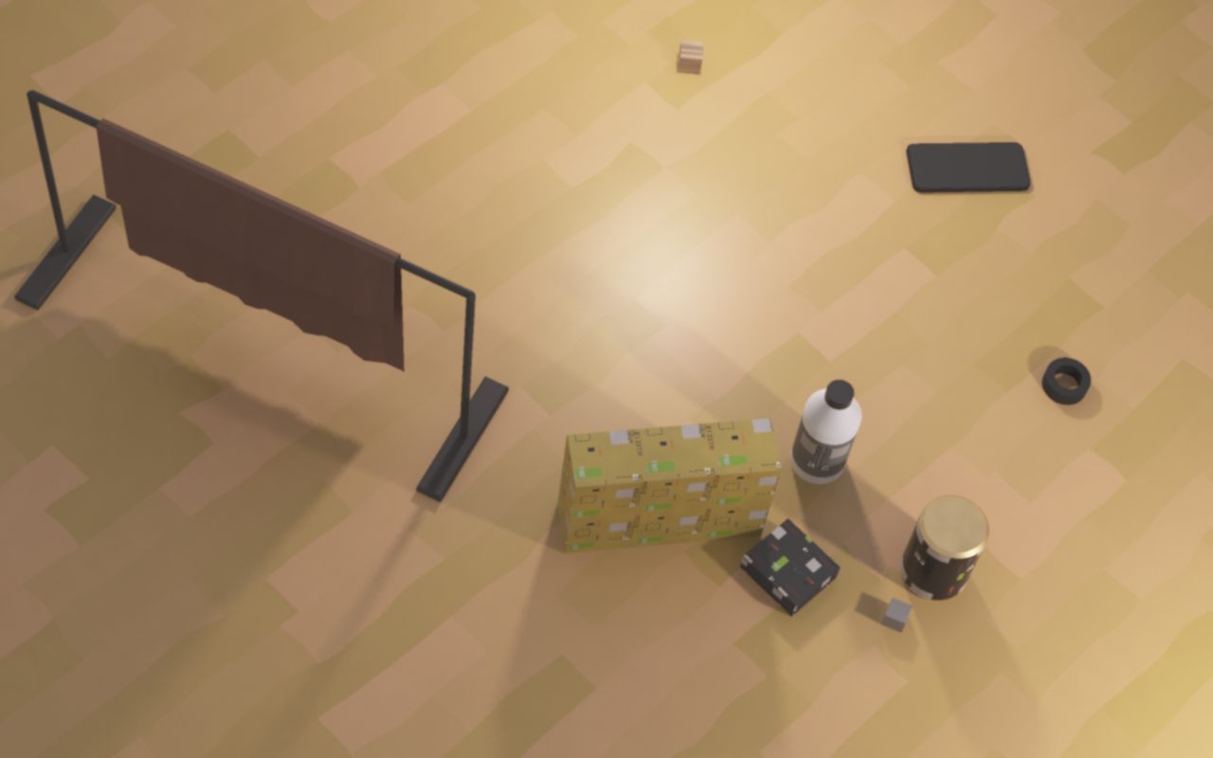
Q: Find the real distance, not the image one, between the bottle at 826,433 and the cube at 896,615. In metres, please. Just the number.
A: 0.21
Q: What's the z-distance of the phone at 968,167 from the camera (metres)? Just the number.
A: 2.68
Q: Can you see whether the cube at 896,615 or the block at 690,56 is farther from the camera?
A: block
